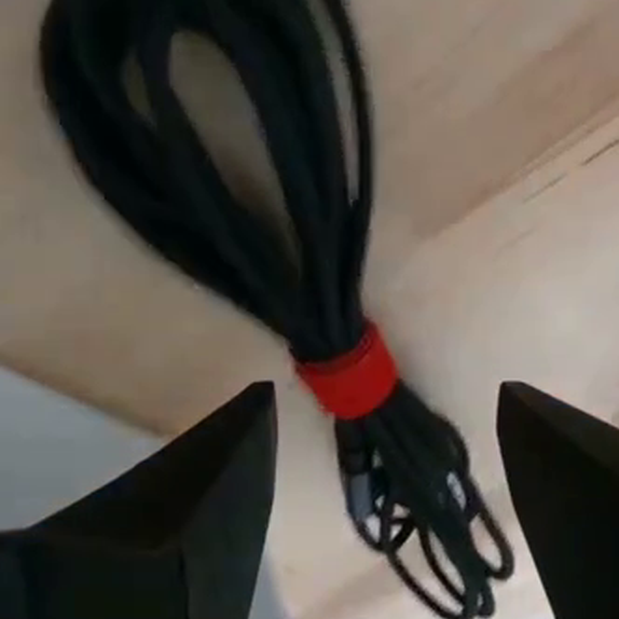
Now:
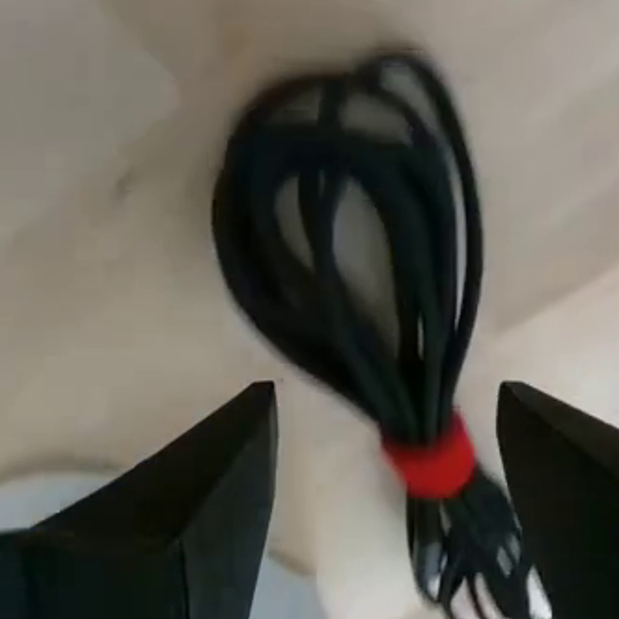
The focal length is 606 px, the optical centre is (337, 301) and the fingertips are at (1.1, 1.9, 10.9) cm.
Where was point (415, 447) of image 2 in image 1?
[326, 362]
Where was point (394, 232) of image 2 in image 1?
[251, 82]
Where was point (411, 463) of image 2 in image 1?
[323, 381]
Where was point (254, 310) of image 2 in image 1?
[114, 196]
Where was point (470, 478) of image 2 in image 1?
[385, 396]
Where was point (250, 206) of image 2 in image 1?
[85, 73]
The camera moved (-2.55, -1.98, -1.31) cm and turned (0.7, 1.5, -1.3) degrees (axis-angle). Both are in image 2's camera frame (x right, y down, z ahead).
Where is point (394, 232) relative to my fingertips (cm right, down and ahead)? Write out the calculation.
Match in image 1: (251, 82)
Lens distortion: small
Corrected for the turn = (251, 82) rotated by (-0.7, -1.5, 1.3) degrees = (240, 87)
Parallax in x = 240 - 394 = -154 px
Pixels from centre = 240 - 337 = -97 px
Depth = (focal length · move right - pixels from centre · move ahead) / parallax = (606 · (-2.55) - (-97) · (-1.31)) / (-154) = (-1545.3 - 127.07) / (-154) = -1672.37 / (-154) = 10.9 cm
Right of the camera = (x - centre x) · depth / focal length = (394 - 337) · 10.9 / 606 = 1.0 cm
Down from the camera = (y - centre y) · depth / focal length = (232 - 301) · 10.9 / 606 = -1.2 cm
From the fingertips = (right, down, depth) - fingertips = (1.0, -1.2, 10.9) - (1.1, 1.9, 10.9) = (-0.1, -3.1, 0.0) cm
Between the fingers? no
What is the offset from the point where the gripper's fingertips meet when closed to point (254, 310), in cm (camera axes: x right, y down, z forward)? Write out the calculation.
Match in image 1: (114, 196)
Lens distortion: small
Corrected for the turn = (114, 196) rotated by (-0.7, -1.5, 1.3) degrees = (99, 197)
Parallax in x = 99 - 254 = -155 px
Pixels from centre = 99 - 337 = -238 px
Depth = (focal length · move right - pixels from centre · move ahead) / parallax = (606 · (-2.55) - (-238) · (-1.31)) / (-155) = (-1545.3 - 311.78) / (-155) = -1857.08 / (-155) = 12.0 cm
Right of the camera = (x - centre x) · depth / focal length = (254 - 337) · 12.0 / 606 = -1.6 cm
Down from the camera = (y - centre y) · depth / focal length = (310 - 301) · 12.0 / 606 = 0.2 cm
From the fingertips = (right, down, depth) - fingertips = (-1.6, 0.2, 12.0) - (1.1, 1.9, 10.9) = (-2.7, -1.7, 1.1) cm
Between the fingers? no
